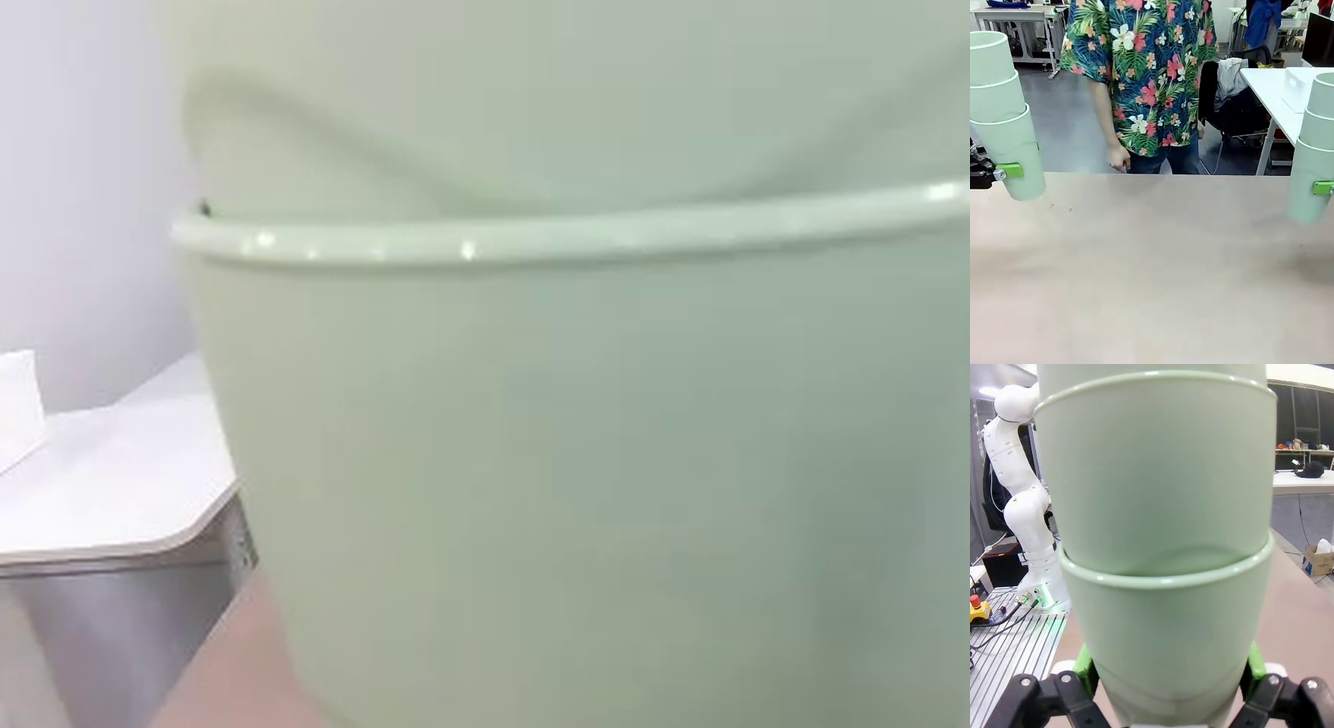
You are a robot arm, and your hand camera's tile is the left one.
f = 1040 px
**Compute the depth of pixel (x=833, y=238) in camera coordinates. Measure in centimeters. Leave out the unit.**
5.9

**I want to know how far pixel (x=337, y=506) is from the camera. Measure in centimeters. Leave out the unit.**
7.5

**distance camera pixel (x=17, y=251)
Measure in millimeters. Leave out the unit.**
2098

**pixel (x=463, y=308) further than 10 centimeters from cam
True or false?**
False

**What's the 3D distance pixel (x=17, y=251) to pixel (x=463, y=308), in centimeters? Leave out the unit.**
228.5

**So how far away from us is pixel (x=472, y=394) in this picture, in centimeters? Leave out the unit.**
6.6

